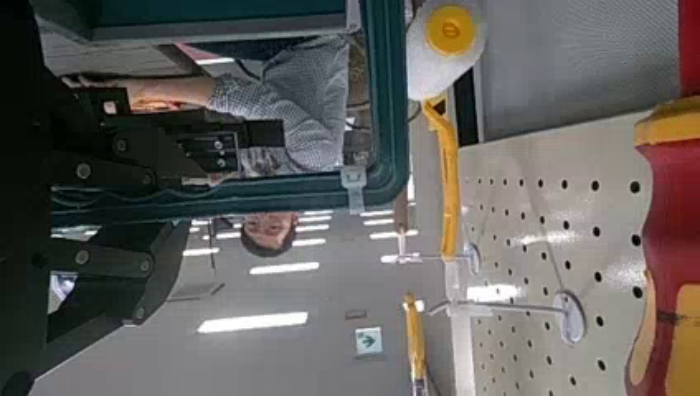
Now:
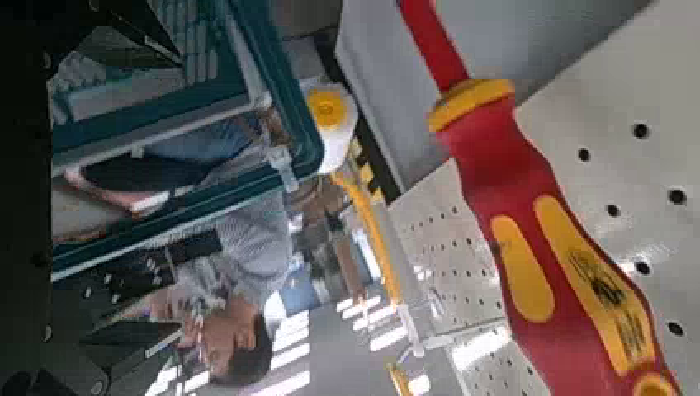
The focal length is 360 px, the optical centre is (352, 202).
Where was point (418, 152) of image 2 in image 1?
[518, 102]
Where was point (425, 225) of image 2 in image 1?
[496, 184]
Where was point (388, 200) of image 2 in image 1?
[462, 142]
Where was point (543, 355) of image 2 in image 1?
on the gripper
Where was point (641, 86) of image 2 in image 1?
out of view
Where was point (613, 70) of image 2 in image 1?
out of view
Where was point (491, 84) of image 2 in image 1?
moved
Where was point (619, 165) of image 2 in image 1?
out of view
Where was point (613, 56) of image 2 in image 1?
out of view
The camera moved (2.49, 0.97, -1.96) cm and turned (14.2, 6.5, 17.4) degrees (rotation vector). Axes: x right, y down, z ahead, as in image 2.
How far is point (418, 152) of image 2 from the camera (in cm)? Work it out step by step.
Match in image 1: (518, 102)
Lens distortion: small
Without the rotation = (518, 102) rotated by (-14.2, -6.5, -17.4) degrees = (444, 160)
Shift in x = 444 - 418 = 26 px
Pixels from centre = 444 - 352 = 92 px
Depth = (focal length * move right - pixels from centre * move ahead) / shift = (360 * 2.49 - 92 * (-1.96)) / 26 = (896.4 - (-180.32)) / 26 = 1076.72 / 26 = 41.4 cm
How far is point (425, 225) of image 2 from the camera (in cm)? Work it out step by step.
Match in image 1: (496, 184)
Lens distortion: small
Without the rotation = (496, 184) rotated by (-14.2, -6.5, -17.4) degrees = (453, 237)
Shift in x = 453 - 425 = 28 px
Pixels from centre = 453 - 352 = 101 px
Depth = (focal length * move right - pixels from centre * move ahead) / shift = (360 * 2.49 - 101 * (-1.96)) / 28 = (896.4 - (-197.96)) / 28 = 1094.36 / 28 = 39.1 cm
